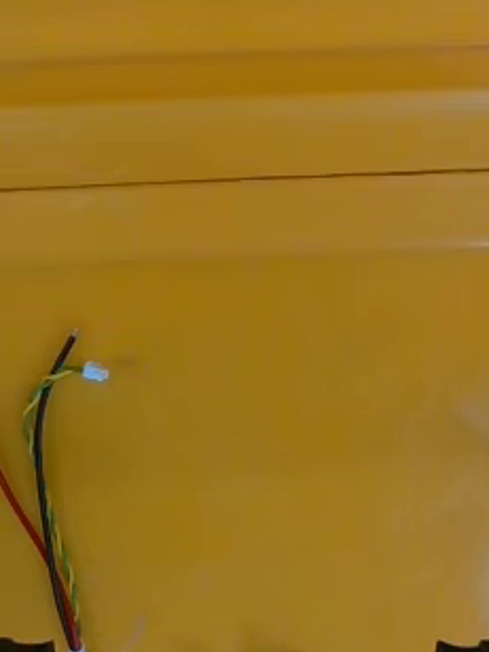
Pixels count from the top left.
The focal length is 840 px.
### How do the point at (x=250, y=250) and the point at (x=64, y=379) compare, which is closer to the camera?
For the point at (x=250, y=250) versus the point at (x=64, y=379), closer to the camera is the point at (x=250, y=250).

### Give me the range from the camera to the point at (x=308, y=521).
The camera is separated from the point at (x=308, y=521) by 253 mm.

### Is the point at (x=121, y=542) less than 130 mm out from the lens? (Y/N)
N

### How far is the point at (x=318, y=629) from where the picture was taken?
The point at (x=318, y=629) appears at a camera distance of 267 mm.

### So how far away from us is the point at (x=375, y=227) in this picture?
The point at (x=375, y=227) has a depth from the camera of 156 mm.

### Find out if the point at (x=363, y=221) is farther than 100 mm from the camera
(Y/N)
Y

